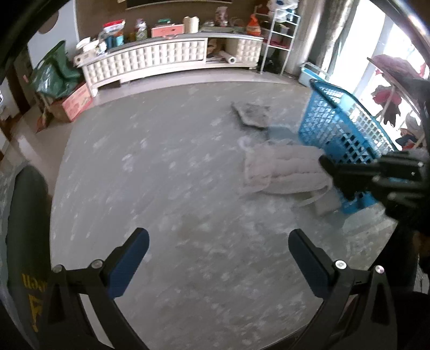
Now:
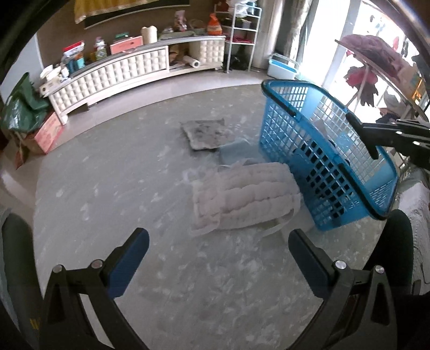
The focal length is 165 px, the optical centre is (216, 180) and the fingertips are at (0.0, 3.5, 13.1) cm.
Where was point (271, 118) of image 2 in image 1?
[313, 109]
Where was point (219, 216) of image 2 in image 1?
[269, 179]
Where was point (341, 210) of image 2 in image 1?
[366, 191]
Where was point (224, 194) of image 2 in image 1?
[274, 162]
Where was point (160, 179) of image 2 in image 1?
[212, 143]
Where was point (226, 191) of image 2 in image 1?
[275, 160]
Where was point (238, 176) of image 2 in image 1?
[284, 151]
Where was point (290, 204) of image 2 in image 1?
[325, 181]
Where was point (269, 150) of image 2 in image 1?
[307, 139]
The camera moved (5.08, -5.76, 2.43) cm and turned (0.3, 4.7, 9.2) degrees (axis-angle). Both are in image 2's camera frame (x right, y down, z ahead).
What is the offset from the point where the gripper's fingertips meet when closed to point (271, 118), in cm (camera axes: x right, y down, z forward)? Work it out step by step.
Same point in image 1: (313, 109)
Lens distortion: too large to triangulate
Depth by eye ≈ 23.6 cm
Right of the camera ≈ 8.6 cm
Down from the camera ≈ -9.7 cm
Offset = (right, down, depth) − fingertips = (8.6, -9.7, 23.6) − (0.0, 3.5, 13.1) = (8.6, -13.2, 10.5) cm
Is that point where the fingertips would close? no
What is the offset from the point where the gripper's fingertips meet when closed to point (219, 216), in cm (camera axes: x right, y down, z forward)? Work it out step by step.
Same point in image 1: (269, 179)
Lens distortion: small
Without the rotation = (269, 179) rotated by (-0.3, -4.7, -9.2) degrees = (254, 173)
Disparity in y = 173 − 216 = -43 px
Pixels from centre = 173 − 180 = -7 px
Depth = (focal length × move down − pixels from centre × move ahead) / disparity = (165 × (-5.76) − (-7) × 2.43) / (-43) = (-950.4 − (-17.01)) / (-43) = -933.39 / (-43) = 21.7 cm
Right of the camera ≈ 0.4 cm
Down from the camera ≈ 4.9 cm
Offset = (right, down, depth) − fingertips = (0.4, 4.9, 21.7) − (0.0, 3.5, 13.1) = (0.4, 1.4, 8.6) cm
Is that point where the fingertips would close? no
